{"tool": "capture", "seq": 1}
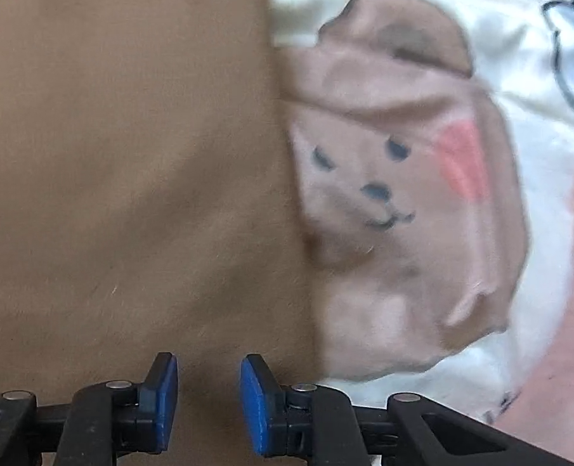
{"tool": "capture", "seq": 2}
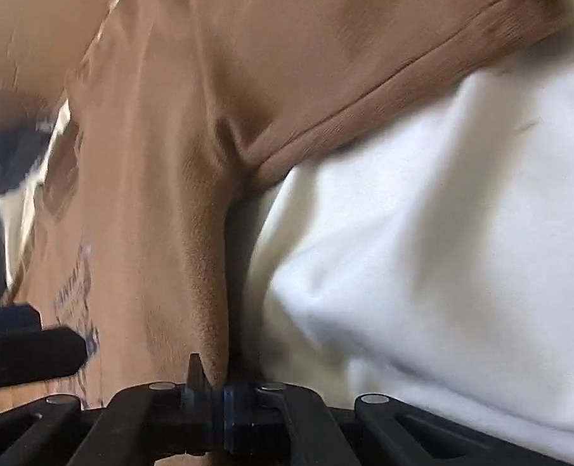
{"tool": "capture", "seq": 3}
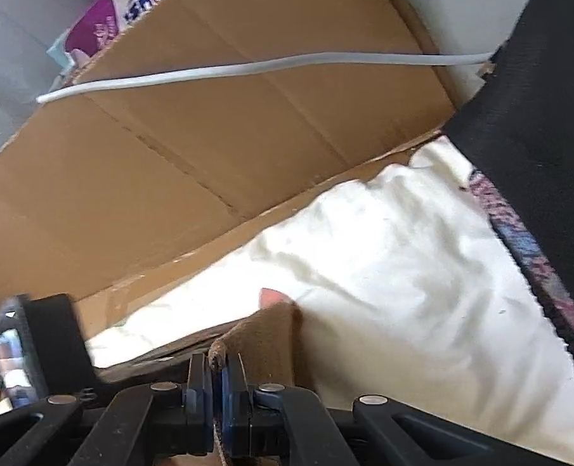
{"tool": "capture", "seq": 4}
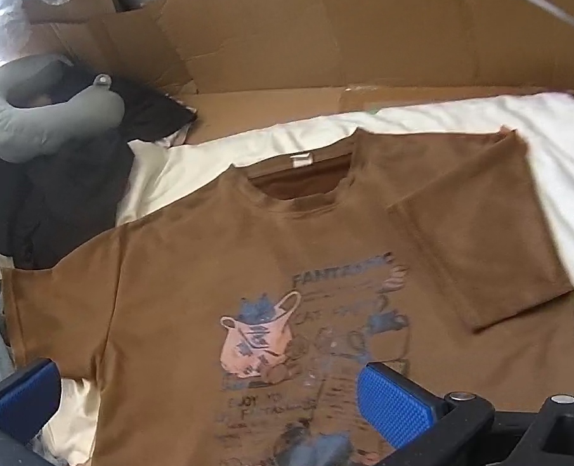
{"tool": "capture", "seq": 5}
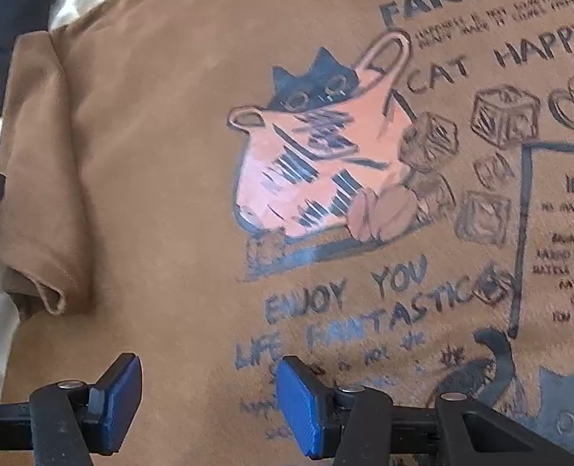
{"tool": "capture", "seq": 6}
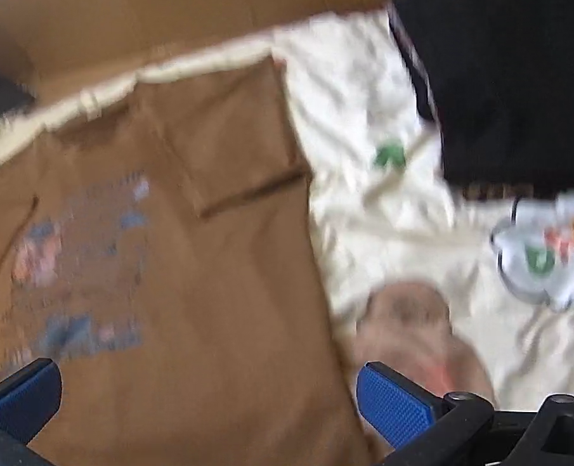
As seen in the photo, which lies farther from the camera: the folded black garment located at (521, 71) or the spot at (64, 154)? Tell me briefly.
Probably the spot at (64, 154).
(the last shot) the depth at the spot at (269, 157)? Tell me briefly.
About 0.524 m.
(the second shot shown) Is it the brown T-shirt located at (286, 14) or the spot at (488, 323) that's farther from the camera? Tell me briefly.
My answer is the brown T-shirt located at (286, 14).
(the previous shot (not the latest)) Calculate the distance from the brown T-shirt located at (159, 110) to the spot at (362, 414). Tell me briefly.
I get 0.219 m.
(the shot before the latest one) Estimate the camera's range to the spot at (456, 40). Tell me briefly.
Close to 0.195 m.
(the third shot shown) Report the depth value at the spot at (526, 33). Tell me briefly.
0.223 m or so.
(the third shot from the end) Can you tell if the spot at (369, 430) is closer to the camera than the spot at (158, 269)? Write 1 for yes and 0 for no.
1
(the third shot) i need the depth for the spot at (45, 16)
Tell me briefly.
It's roughly 0.476 m from the lens.
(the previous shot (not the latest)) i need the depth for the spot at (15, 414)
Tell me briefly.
I'd say 0.076 m.
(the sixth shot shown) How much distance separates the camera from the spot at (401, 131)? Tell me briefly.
Estimated at 0.502 m.
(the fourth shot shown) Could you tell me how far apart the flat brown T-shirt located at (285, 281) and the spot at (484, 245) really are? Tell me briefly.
approx 0.228 m
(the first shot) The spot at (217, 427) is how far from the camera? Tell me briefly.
Around 0.168 m.
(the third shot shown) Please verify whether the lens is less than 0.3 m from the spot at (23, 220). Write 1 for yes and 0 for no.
0
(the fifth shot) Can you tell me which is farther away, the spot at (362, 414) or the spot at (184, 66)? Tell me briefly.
I think the spot at (184, 66).
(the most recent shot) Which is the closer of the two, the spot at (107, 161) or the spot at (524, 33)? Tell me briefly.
The spot at (524, 33) is the nearer one.
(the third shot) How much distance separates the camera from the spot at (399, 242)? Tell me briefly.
The camera is 0.309 m from the spot at (399, 242).
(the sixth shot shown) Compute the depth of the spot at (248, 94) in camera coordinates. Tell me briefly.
Roughly 0.595 m.
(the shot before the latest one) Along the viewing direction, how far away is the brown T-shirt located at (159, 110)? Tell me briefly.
Roughly 0.256 m from the viewpoint.
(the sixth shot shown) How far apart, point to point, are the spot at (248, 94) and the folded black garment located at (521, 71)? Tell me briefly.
Roughly 0.340 m in a straight line.
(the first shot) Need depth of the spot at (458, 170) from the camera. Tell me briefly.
That's 0.205 m.
